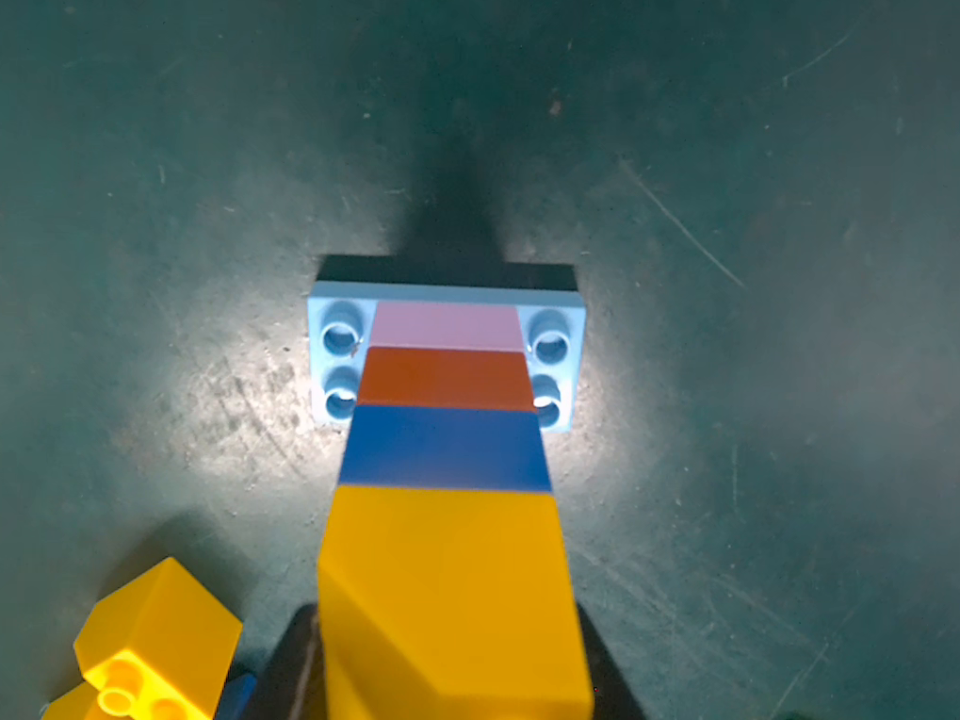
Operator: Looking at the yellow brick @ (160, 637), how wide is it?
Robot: 42 mm
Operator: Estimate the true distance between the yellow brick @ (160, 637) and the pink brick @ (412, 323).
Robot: 110 mm
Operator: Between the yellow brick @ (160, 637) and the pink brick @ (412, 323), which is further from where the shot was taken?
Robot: the yellow brick
